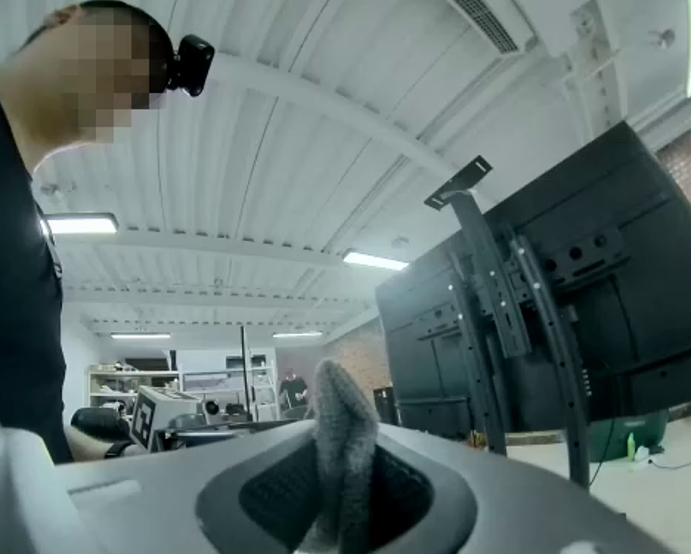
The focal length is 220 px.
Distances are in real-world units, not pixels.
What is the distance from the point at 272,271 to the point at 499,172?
9.913ft

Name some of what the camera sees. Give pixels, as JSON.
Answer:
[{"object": "grey cloth", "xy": [346, 424]}]

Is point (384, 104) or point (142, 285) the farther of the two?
point (142, 285)

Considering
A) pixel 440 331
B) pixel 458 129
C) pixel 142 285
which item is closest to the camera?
pixel 440 331

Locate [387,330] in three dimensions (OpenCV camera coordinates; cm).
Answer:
(19.9, 24.8, 101.8)

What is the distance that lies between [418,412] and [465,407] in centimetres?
22.4

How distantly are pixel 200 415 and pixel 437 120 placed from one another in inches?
83.26

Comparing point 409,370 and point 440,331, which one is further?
point 409,370

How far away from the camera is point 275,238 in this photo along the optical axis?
8.253 ft

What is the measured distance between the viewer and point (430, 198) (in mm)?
794

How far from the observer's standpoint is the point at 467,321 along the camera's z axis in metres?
0.563

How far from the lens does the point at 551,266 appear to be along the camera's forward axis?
481mm

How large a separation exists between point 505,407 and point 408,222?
7.868 feet

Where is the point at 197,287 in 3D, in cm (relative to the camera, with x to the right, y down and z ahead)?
(-226.3, 10.5, 306.2)

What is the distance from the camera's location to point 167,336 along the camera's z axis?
345.2cm

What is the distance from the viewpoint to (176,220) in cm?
191.6

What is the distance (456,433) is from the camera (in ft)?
1.973

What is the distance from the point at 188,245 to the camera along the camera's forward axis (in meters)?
2.063
